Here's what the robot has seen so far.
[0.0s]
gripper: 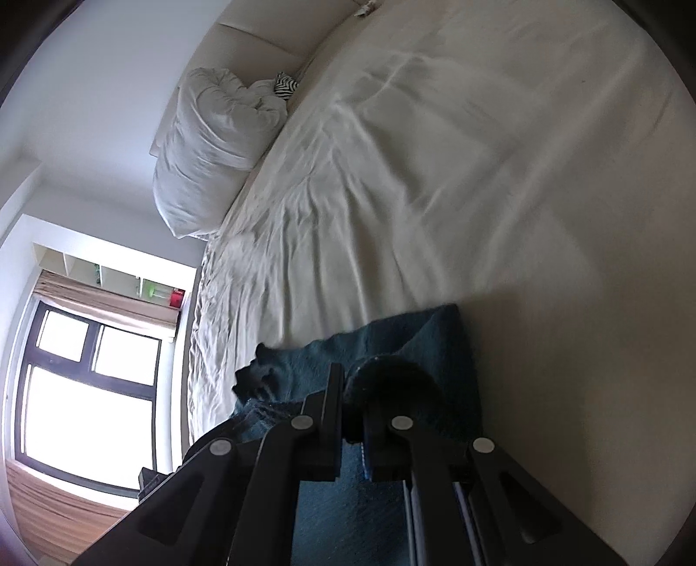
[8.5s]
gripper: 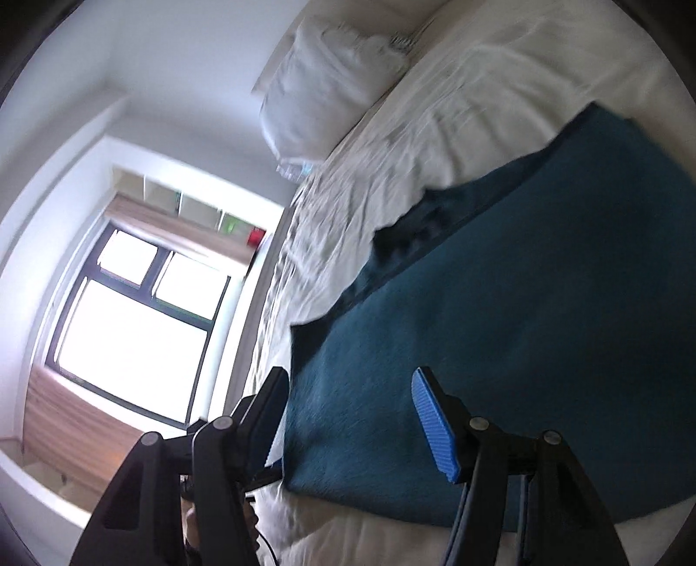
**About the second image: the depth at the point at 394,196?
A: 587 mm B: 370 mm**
B

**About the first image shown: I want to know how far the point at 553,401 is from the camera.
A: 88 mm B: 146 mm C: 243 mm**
A

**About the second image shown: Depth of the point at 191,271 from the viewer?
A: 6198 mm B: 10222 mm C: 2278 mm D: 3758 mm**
C

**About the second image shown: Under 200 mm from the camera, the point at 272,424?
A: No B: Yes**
B

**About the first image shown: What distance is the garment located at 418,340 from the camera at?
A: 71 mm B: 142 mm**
B

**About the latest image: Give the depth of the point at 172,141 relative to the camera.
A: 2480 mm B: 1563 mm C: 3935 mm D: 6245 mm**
B

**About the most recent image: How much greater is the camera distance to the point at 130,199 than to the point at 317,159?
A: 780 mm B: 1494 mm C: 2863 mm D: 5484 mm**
A

